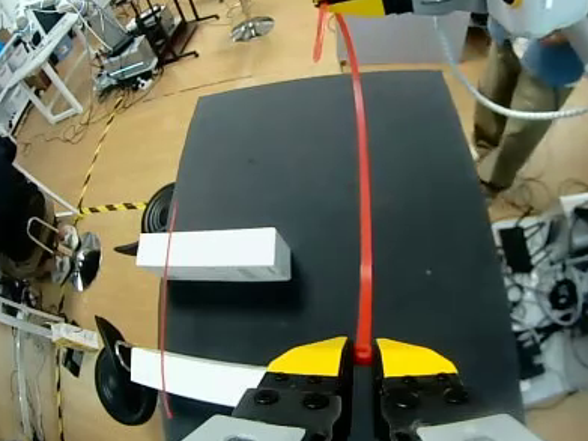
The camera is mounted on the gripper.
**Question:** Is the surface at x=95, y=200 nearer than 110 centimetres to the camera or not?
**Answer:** Nope

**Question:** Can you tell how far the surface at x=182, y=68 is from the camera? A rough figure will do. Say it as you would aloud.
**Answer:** Two hundred twenty-eight centimetres

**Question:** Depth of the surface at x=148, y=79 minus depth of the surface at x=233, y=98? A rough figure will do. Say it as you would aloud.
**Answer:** One hundred forty-eight centimetres

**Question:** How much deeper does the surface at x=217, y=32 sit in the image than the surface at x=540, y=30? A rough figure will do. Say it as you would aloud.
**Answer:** Two hundred thirty-one centimetres

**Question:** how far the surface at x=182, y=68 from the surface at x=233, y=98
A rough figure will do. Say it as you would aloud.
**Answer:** One hundred eighty-six centimetres

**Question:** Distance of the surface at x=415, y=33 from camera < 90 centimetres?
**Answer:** Nope

